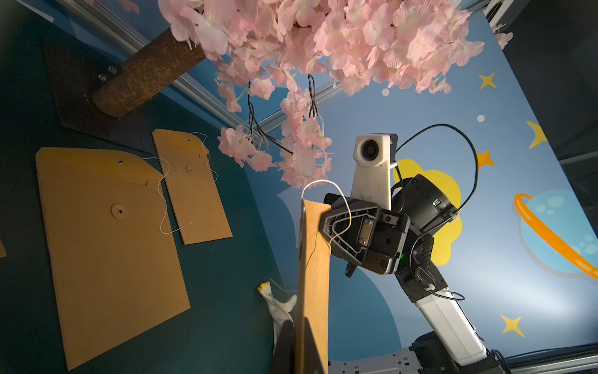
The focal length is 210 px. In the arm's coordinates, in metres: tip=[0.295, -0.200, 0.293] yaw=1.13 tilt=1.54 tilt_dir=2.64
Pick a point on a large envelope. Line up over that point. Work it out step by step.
Large envelope: pixel (119, 285)
Going straight down, the gripper lands at: (295, 322)
Error right in the picture ~ 0.017 m, after correcting for the viewing angle (in raw pixels, the point is left of the landing spot)
Error up in the picture ~ 0.134 m
Picture right, in the arm's axes = (cos(yaw), sin(yaw)) = (cos(1.13), sin(1.13)) = (0.427, 0.904)
Picture up, in the arm's axes = (-sin(yaw), cos(yaw)) = (-0.904, 0.427)
Move = error right * picture right + error up * picture up = 0.017 * (0.427, 0.904) + 0.134 * (-0.904, 0.427) = (-0.114, 0.073) m
Goal = tip + move = (0.295, -0.200) + (-0.114, 0.073) = (0.181, -0.127) m
Length of the move = sqrt((-0.114)**2 + 0.073**2) = 0.135 m
Lined up before moving (within 0.02 m)? 0.135 >= 0.02, so no
